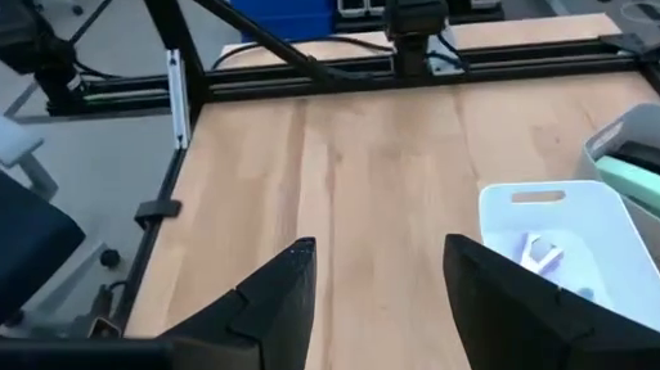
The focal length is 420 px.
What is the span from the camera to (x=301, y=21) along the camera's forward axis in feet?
7.470

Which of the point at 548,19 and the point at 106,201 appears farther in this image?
the point at 106,201

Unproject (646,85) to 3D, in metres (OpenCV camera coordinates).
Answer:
(0.491, -0.155, 0.632)

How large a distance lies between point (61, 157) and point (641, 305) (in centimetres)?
227.7

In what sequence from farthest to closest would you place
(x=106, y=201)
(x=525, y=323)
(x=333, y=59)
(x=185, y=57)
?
(x=106, y=201) → (x=333, y=59) → (x=185, y=57) → (x=525, y=323)

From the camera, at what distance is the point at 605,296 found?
421 mm

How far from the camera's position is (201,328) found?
6.1 centimetres

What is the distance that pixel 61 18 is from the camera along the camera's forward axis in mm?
3026

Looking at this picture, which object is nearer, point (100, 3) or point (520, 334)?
point (520, 334)

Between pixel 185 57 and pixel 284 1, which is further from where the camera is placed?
pixel 284 1

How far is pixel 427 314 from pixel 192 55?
0.522m

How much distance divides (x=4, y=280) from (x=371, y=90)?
0.886 meters

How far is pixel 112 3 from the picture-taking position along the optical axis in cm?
315.9

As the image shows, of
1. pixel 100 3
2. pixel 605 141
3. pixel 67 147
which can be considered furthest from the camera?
pixel 100 3

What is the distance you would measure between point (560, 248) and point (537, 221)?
39 millimetres

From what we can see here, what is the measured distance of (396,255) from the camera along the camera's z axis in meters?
0.487

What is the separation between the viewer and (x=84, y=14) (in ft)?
9.903

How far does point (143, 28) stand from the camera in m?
2.813

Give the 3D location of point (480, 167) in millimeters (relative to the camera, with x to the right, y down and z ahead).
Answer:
(204, -23, 561)

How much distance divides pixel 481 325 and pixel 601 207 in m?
0.427

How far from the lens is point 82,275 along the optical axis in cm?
147.7

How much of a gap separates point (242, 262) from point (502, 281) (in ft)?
1.496

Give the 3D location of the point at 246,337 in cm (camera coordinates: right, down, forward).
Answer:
(-1.2, 2.1, 5.8)
